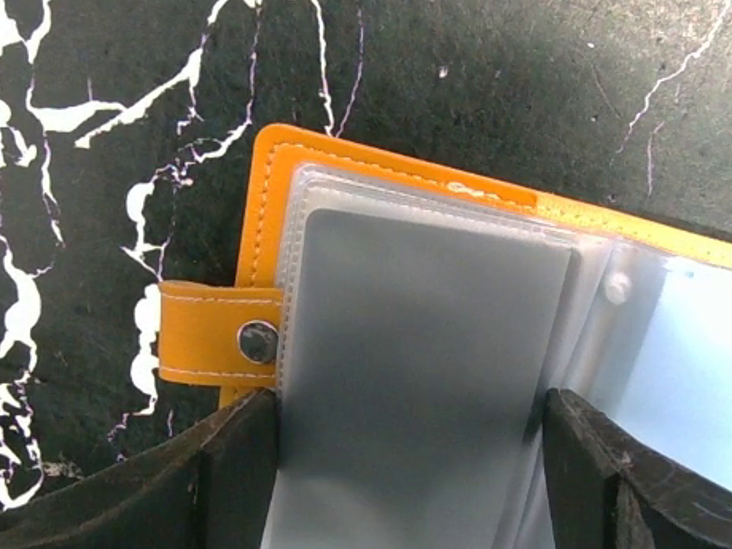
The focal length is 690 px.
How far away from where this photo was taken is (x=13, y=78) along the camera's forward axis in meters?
0.16

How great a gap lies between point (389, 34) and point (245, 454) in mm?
84

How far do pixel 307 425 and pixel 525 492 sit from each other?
0.05 meters

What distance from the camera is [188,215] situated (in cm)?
15.9

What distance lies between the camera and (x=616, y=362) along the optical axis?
0.441ft

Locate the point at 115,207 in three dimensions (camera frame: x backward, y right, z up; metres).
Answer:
(-0.163, -0.056, 0.015)

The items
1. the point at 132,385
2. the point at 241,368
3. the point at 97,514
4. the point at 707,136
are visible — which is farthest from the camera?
the point at 132,385

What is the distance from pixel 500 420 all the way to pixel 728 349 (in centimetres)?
4.8

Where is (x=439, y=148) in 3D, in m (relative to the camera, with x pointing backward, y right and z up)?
(-0.141, 0.015, 0.025)

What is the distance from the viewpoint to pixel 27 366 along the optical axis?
0.18 meters

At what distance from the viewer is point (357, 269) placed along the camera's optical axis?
136 millimetres

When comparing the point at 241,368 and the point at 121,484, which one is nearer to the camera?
the point at 121,484

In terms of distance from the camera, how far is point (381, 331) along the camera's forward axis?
0.455ft

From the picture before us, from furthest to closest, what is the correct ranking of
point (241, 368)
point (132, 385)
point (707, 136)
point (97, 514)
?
1. point (132, 385)
2. point (241, 368)
3. point (707, 136)
4. point (97, 514)

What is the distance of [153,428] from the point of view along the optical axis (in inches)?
6.98

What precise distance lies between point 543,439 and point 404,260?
0.05 metres

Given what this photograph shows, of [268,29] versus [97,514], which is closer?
[97,514]

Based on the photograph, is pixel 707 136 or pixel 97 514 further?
pixel 707 136

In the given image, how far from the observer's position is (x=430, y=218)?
0.436 ft

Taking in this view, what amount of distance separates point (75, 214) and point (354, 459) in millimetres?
85

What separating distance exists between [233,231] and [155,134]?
0.03 meters

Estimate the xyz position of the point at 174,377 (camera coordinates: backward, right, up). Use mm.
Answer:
(-155, -42, -23)

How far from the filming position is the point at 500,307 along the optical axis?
13.4cm
